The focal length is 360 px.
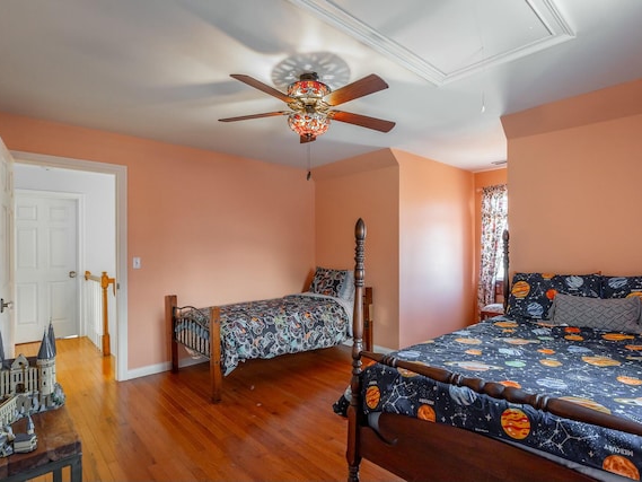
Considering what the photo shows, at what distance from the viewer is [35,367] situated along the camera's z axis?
170 centimetres

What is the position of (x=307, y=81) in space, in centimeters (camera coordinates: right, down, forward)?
(-8, -99, 225)

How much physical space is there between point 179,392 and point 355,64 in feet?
10.0

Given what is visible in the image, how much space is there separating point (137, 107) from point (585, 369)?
3.42 m

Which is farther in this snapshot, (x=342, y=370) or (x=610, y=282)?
(x=342, y=370)

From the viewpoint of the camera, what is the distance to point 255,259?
4.64 metres

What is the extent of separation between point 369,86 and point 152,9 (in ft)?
3.62

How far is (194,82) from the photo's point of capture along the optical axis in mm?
2462

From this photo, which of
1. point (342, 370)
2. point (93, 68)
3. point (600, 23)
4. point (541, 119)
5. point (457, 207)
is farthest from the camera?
point (457, 207)

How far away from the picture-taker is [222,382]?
3.51 m

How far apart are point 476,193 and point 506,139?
5.68ft

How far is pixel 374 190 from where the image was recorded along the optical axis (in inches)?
176

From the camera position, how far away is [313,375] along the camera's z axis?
3650 mm

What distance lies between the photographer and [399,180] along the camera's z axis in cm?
418

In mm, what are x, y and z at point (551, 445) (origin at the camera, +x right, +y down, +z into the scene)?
(790, 701, 1204)

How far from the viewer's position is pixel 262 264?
471 centimetres

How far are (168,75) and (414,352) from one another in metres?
2.28

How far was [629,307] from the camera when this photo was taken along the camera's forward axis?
231cm

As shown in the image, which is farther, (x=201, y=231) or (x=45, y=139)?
(x=201, y=231)

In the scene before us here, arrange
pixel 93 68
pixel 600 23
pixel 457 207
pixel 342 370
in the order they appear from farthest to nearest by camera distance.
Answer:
pixel 457 207, pixel 342 370, pixel 93 68, pixel 600 23

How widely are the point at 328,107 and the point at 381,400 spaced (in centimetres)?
172

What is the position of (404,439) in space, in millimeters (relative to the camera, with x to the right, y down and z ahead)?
(385, 911, 1638)

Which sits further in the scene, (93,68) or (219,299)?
(219,299)
